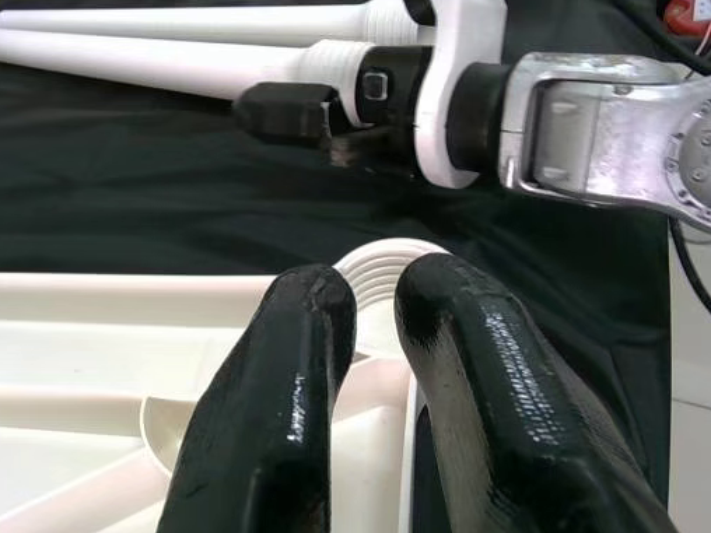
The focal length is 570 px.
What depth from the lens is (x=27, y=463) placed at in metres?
0.21

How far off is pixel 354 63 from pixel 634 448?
0.20 meters

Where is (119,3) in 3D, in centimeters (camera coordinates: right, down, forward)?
(-23.5, -26.2, 54.7)

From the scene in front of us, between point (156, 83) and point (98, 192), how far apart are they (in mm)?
95

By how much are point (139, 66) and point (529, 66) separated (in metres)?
0.28

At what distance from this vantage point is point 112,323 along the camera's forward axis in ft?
0.83

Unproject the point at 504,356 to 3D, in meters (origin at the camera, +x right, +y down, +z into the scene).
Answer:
(0.017, 0.010, 0.068)

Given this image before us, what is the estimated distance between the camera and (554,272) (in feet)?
0.88

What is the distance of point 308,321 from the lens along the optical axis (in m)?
0.08

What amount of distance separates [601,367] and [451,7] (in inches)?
6.25

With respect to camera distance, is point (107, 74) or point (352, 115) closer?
point (352, 115)

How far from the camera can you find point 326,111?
0.812 ft

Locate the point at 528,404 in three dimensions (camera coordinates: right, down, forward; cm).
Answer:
(1.8, 1.5, 6.3)

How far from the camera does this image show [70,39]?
418 millimetres

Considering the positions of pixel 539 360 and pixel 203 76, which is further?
pixel 203 76

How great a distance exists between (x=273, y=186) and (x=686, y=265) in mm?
211

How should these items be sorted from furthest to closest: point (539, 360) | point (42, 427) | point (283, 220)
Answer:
point (283, 220) → point (42, 427) → point (539, 360)

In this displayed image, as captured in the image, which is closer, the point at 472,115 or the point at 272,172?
the point at 472,115

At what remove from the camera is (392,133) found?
0.813 ft

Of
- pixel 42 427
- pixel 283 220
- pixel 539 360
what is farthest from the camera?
pixel 283 220

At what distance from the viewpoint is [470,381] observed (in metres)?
0.07

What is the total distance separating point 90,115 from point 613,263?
350 millimetres

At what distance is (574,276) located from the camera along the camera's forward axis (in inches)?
10.48
